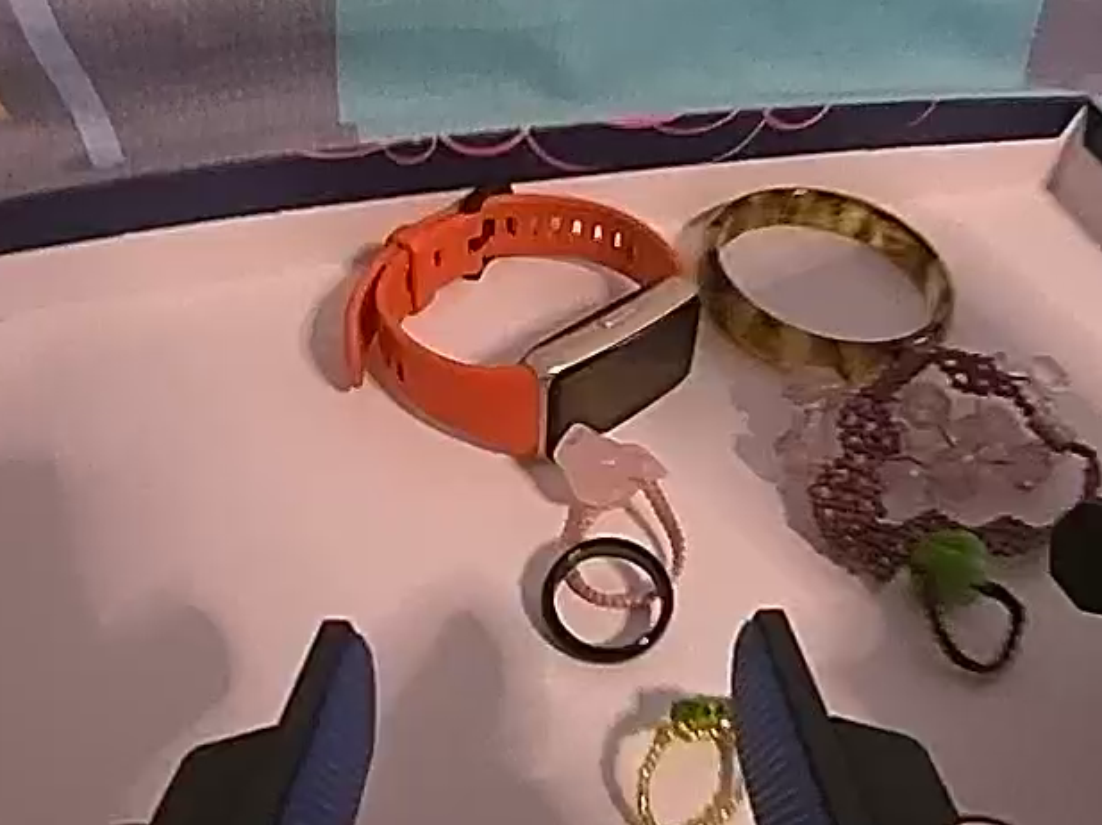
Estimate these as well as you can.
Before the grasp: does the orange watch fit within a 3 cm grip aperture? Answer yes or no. No
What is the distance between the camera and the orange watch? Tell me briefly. Around 20.5 cm.
